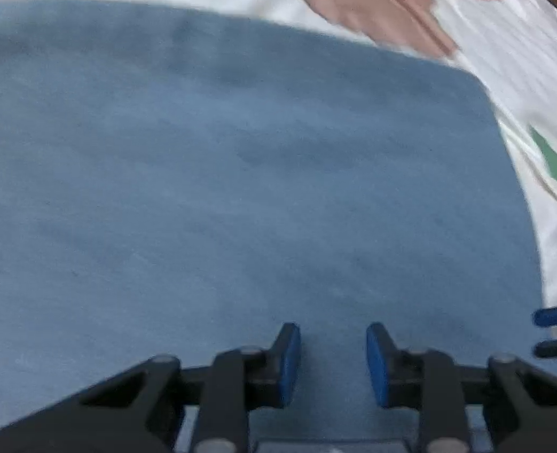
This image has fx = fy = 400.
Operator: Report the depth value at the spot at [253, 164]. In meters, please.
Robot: 0.172 meters
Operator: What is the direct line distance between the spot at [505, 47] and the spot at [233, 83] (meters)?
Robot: 0.308 meters
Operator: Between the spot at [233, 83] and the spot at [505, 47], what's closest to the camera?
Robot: the spot at [233, 83]
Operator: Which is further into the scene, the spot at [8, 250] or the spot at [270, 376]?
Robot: the spot at [8, 250]
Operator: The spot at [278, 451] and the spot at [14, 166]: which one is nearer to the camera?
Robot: the spot at [278, 451]
